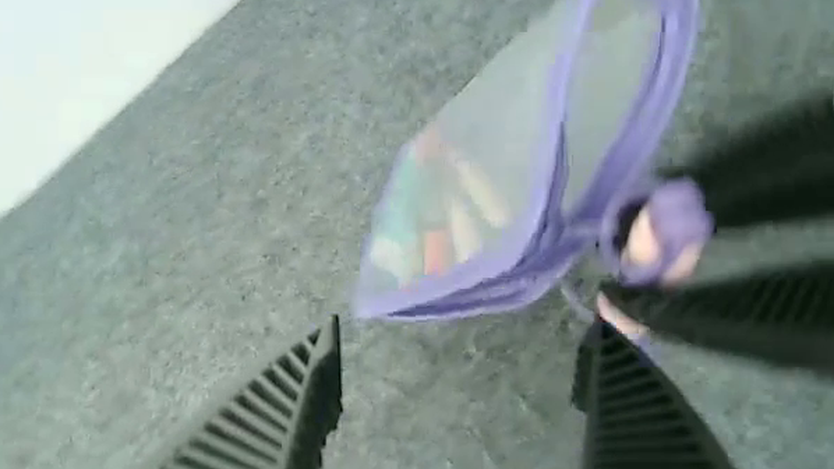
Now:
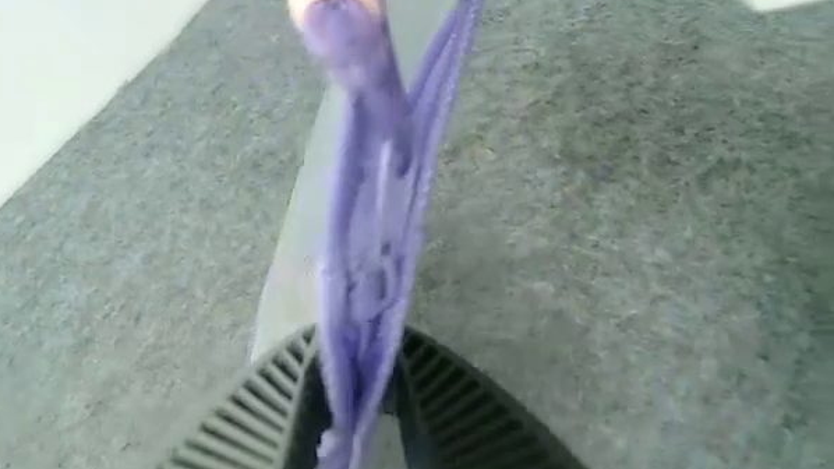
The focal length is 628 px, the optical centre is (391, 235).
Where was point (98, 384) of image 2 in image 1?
[271, 239]
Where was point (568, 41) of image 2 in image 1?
[729, 4]
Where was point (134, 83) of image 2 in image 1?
out of view
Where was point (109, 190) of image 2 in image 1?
[275, 65]
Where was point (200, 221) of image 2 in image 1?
[359, 113]
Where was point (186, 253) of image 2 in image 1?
[346, 141]
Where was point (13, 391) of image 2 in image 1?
[199, 230]
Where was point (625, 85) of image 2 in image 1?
[773, 64]
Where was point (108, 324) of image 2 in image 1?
[278, 190]
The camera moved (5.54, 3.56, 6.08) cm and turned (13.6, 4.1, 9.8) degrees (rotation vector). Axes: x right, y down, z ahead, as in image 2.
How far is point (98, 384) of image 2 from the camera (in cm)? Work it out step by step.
Match in image 1: (271, 239)
Lens distortion: small
With the camera's turn undone = (271, 239) rotated by (-13.6, -4.1, -9.8) degrees = (234, 418)
Parallax in x = 234 - 98 = 136 px
Pixels from centre = 234 - 391 = -157 px
Depth = (focal length × move right - pixels from centre × move ahead) / parallax = (628 × 5.54 - (-157) × 6.08) / 136 = (3479.12 - (-954.56)) / 136 = 4433.68 / 136 = 32.6 cm
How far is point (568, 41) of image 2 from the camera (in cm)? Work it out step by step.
Match in image 1: (729, 4)
Lens distortion: small
With the camera's turn undone = (729, 4) rotated by (-13.6, -4.1, -9.8) degrees = (627, 122)
Parallax in y = 122 - 41 = 81 px
Pixels from centre = 122 - 235 = -113 px
Depth = (focal length × move down - pixels from centre × move ahead) / parallax = (628 × 3.56 - (-113) × 6.08) / 81 = (2235.68 - (-687.04)) / 81 = 2922.72 / 81 = 36.1 cm
